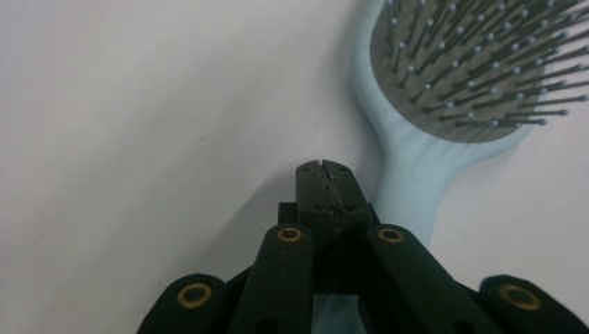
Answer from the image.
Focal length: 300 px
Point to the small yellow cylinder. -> small yellow cylinder not visible
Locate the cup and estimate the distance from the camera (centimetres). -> no cup in view
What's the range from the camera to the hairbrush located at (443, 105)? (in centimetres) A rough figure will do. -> 9 centimeters
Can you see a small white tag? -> no
